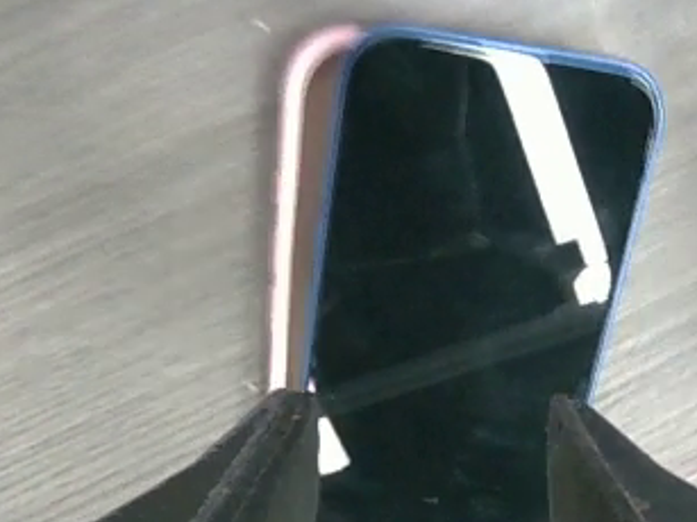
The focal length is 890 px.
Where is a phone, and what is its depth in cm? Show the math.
Location: (462, 321)
Opposite edges: (315, 306), (601, 346)
Size in pixels = sqrt((601 - 315)**2 + (346 - 306)**2) = 289 px
Real size ~ 7.3 cm
Depth = focal length * real size / size in pixels = 890 * 7.3 / 289 = 22.5 cm
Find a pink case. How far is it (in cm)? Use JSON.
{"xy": [284, 209], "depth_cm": 20.3}
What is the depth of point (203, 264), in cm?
20.3
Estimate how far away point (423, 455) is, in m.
0.228
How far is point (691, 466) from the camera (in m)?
0.260
